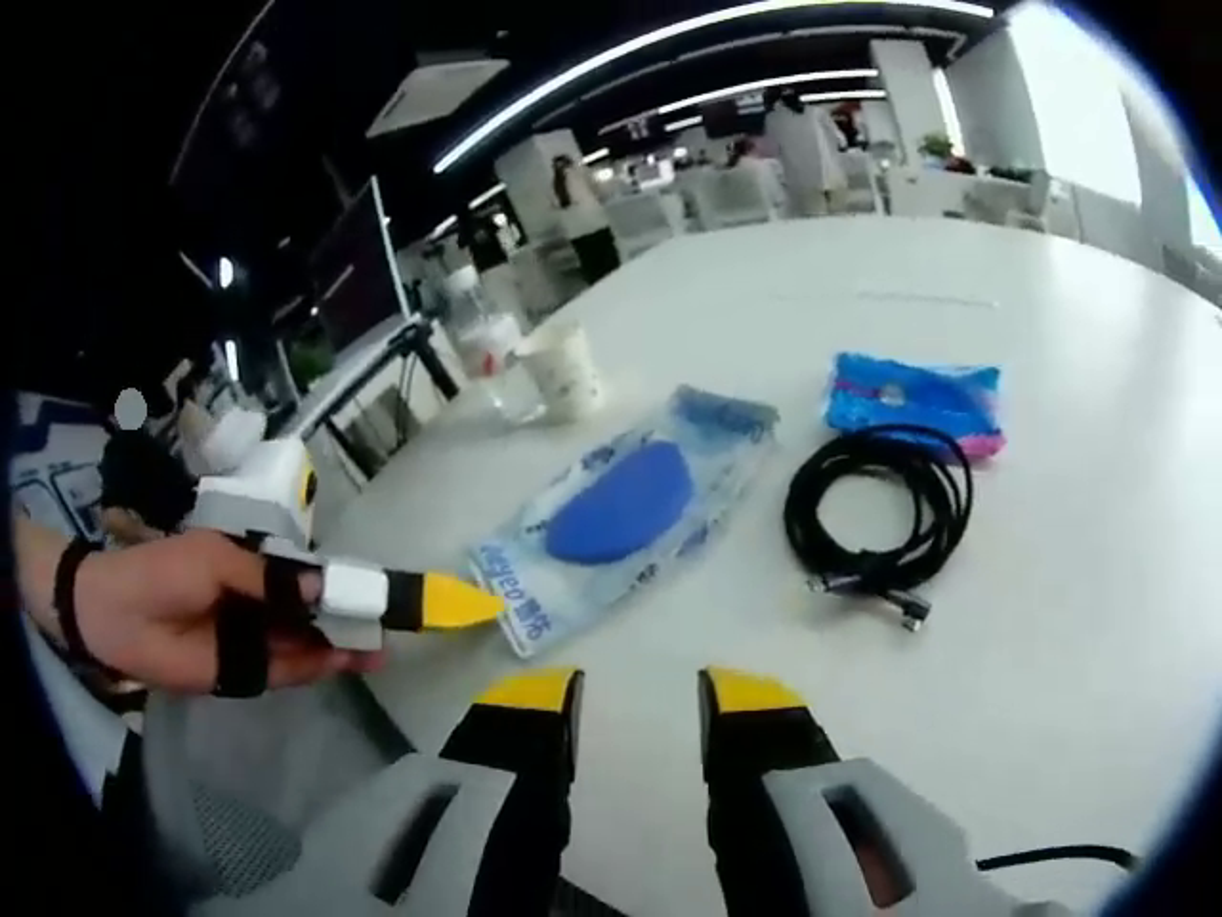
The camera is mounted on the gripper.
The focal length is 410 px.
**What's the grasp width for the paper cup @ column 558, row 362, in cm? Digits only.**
5.4

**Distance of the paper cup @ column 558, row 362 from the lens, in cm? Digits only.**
34.1

